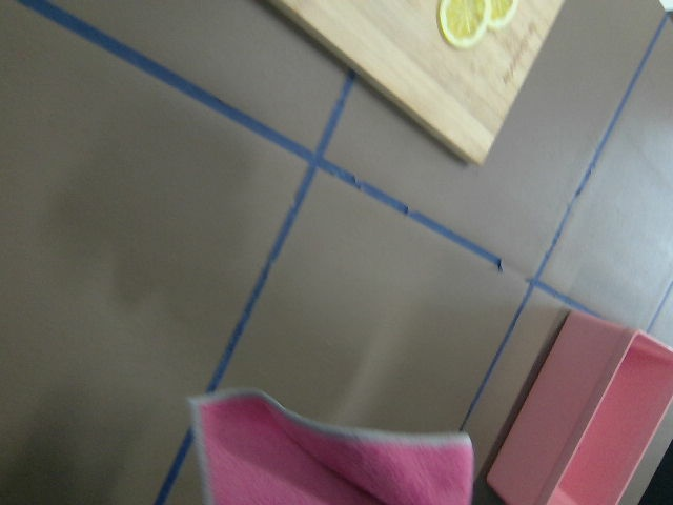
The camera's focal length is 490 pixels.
From where the picture was taken, the spot at pixel (57, 179) is about 35 centimetres away.
The spot at pixel (54, 438) lies at roughly 40 centimetres from the camera.
Subtracting the depth of the spot at pixel (166, 118) from that of the spot at pixel (341, 378) gives 17 centimetres.
The estimated depth of the spot at pixel (596, 178) from the camera is 69 centimetres.
